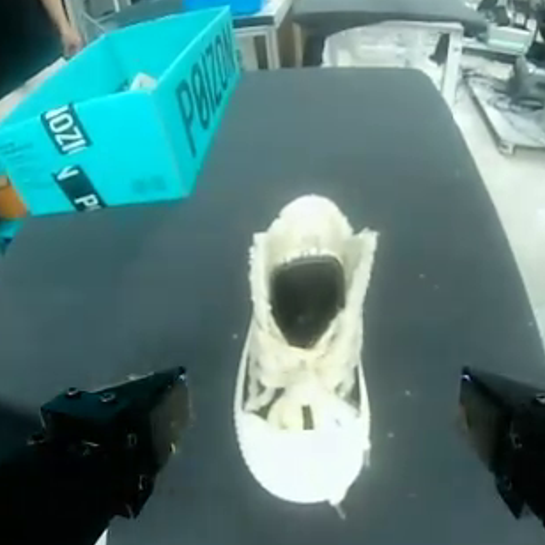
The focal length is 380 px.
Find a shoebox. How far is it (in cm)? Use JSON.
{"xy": [119, 126], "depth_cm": 35.7}
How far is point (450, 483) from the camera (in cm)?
22.7
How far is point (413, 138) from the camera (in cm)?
52.3
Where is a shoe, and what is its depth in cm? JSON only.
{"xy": [303, 416], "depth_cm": 21.3}
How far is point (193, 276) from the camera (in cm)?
36.8
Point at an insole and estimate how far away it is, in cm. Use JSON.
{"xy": [307, 285], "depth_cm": 26.0}
